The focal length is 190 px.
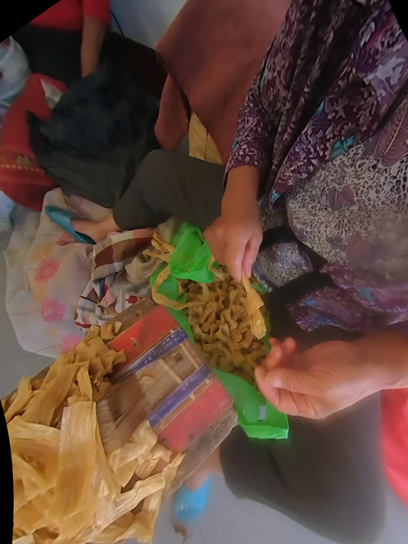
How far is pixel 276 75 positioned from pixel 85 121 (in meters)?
0.677

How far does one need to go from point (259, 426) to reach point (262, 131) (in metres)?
0.443

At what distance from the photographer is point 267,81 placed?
0.264 metres

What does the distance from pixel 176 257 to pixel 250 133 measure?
288 millimetres

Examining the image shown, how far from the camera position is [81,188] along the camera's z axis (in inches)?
28.06

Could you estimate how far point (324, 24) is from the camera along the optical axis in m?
0.180

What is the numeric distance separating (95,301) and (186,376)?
0.535 m

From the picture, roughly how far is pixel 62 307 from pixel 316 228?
0.759 metres

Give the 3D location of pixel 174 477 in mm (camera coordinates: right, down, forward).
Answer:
(-37, 260, 238)

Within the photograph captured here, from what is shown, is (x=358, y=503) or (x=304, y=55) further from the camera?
(x=358, y=503)

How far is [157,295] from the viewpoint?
0.462 meters

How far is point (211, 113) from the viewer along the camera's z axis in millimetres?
474

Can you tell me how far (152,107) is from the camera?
29.86 inches

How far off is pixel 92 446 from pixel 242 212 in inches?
11.49

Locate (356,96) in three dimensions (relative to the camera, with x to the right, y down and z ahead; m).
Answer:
(0.135, -0.155, 0.167)

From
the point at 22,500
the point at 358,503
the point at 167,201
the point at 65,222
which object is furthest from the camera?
the point at 65,222

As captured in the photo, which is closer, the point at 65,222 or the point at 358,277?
the point at 358,277

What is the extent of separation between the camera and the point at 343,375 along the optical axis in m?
0.194

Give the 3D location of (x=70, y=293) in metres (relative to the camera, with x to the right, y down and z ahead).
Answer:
(-0.459, 0.073, 0.648)

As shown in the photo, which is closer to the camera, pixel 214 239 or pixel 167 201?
pixel 214 239

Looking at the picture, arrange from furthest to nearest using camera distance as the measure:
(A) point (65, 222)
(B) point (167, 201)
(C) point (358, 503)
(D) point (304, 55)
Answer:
(A) point (65, 222)
(B) point (167, 201)
(C) point (358, 503)
(D) point (304, 55)

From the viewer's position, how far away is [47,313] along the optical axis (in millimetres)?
616

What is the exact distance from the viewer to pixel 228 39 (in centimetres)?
41.0
